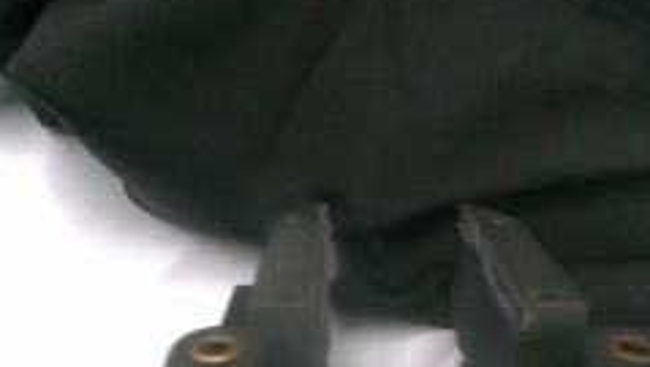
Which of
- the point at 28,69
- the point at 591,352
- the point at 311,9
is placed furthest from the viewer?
the point at 311,9

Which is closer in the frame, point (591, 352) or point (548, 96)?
point (591, 352)

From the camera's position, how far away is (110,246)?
0.109 metres

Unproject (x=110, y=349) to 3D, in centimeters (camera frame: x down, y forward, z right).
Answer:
(3.1, 11.0, -4.0)

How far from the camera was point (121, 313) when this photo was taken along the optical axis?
113 millimetres

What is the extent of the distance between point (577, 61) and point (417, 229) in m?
0.062

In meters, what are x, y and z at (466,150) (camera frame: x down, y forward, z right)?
(-0.006, 0.114, 0.027)

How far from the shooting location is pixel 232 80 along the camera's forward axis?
105 mm

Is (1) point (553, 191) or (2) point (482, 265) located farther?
(1) point (553, 191)

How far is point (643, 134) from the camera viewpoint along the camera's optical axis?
0.414 feet

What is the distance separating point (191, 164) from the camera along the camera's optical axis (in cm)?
10.2

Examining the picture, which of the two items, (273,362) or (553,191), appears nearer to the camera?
(273,362)

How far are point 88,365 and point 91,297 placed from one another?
0.013 metres

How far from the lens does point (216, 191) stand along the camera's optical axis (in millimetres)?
102

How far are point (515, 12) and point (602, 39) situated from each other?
0.078ft

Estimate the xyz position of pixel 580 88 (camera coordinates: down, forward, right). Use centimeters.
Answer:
(-2.1, 13.2, 5.7)

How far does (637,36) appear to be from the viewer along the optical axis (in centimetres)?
14.5

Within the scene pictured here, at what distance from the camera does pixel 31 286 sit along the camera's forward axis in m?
0.113

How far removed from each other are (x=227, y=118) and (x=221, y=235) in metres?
0.020

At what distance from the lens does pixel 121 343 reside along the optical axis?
110 millimetres

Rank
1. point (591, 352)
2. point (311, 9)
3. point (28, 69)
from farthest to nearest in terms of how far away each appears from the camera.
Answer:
point (311, 9) → point (28, 69) → point (591, 352)

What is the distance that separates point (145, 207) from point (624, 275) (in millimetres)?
87
